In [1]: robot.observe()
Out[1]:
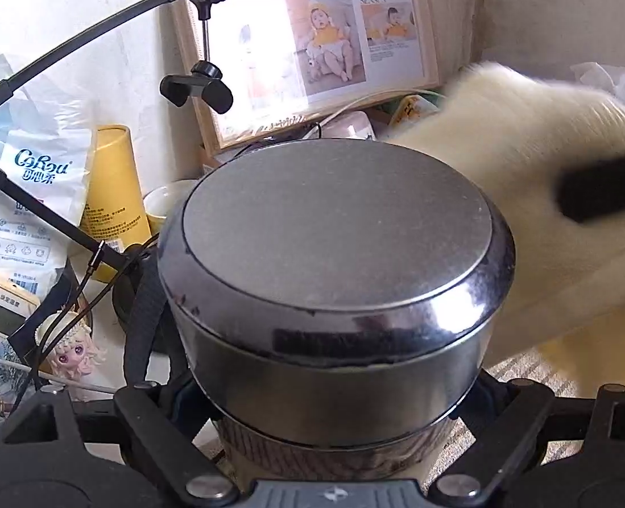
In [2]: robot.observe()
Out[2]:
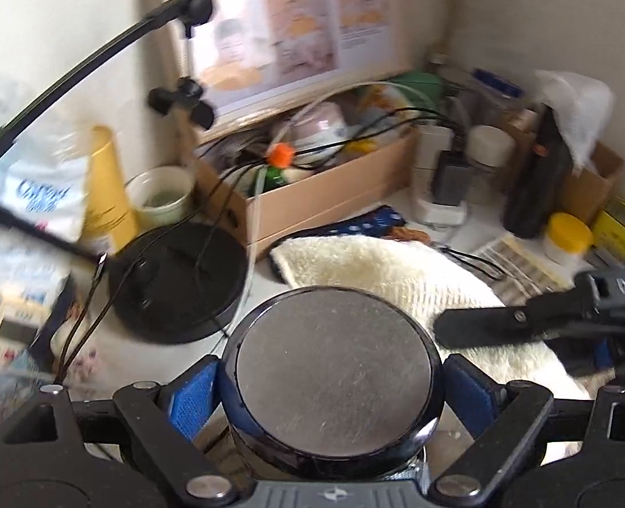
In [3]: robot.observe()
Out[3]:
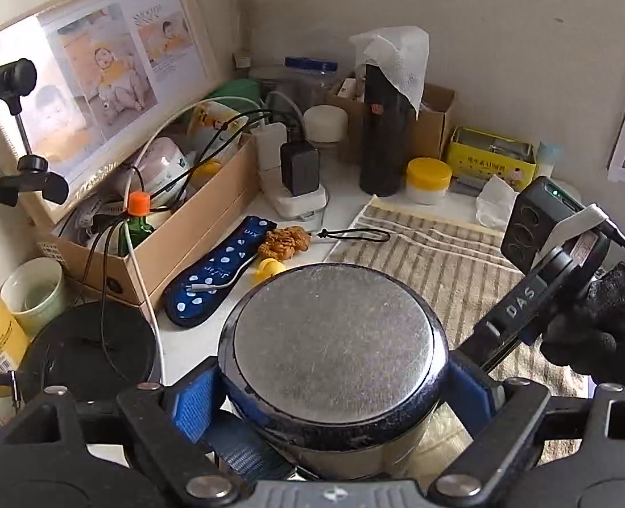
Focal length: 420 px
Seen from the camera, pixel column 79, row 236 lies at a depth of 18.7 in.
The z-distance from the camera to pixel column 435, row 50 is 25.0 in.
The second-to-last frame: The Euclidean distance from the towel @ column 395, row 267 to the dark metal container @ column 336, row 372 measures 3.4 in.
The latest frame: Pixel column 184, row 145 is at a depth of 23.2 in.
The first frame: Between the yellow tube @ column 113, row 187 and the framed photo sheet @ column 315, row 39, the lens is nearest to the yellow tube.
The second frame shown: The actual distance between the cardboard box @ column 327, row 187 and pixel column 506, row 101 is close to 13.9 in.
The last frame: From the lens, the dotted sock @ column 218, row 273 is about 19.4 in away.
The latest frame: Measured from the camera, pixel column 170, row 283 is 18.3 in away.
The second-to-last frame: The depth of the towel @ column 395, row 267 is 7.9 in.
